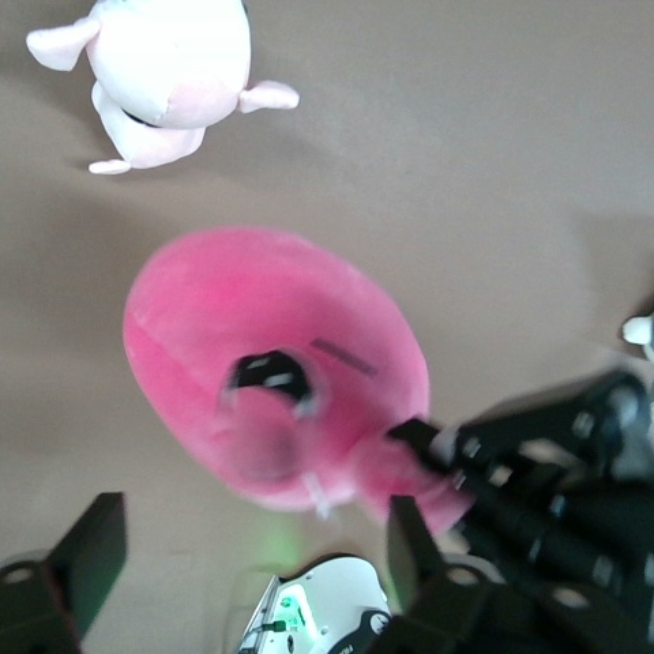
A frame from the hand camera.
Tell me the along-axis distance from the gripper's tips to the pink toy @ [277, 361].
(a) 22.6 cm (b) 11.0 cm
b
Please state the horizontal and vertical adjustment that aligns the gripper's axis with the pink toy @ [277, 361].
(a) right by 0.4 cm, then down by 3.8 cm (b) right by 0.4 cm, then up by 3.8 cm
b
